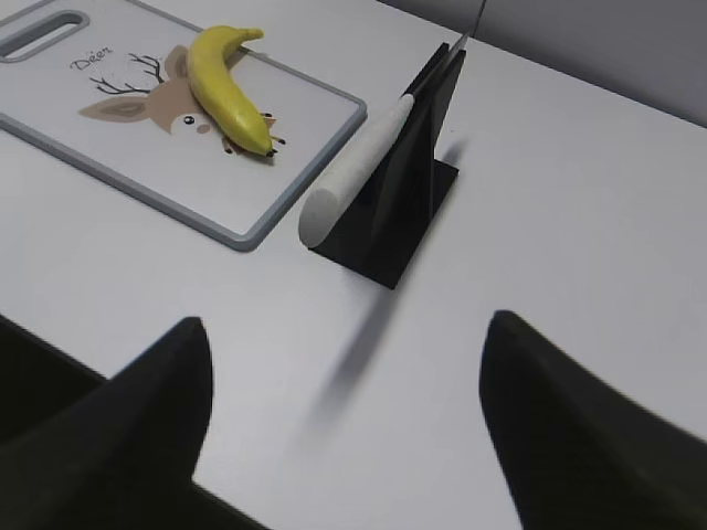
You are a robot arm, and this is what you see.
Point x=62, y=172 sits 0.45 meters from the camera.
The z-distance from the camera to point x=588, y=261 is 0.47 meters.
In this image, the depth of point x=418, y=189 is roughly 0.45 meters.
